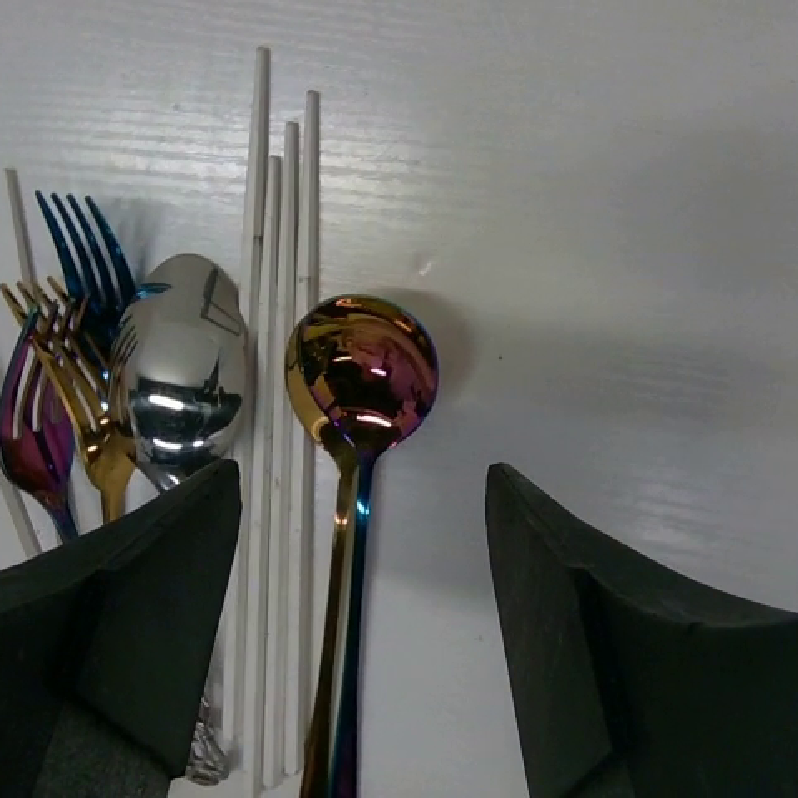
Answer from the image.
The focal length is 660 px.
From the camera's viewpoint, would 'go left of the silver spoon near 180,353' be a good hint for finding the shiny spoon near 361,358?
No.
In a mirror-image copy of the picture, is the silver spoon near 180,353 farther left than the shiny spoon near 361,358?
No.
